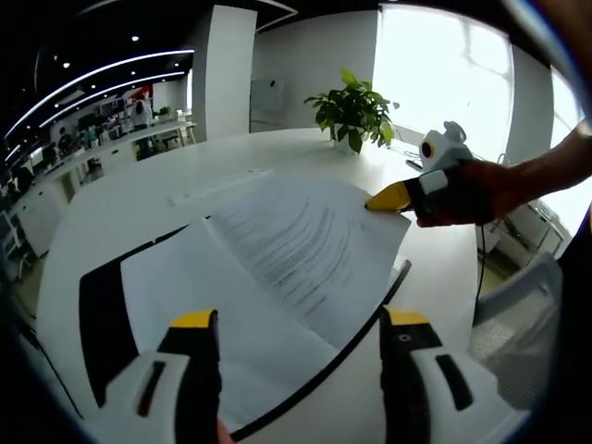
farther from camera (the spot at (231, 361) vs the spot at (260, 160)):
the spot at (260, 160)
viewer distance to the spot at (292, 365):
149 millimeters
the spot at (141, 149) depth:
2906 millimeters
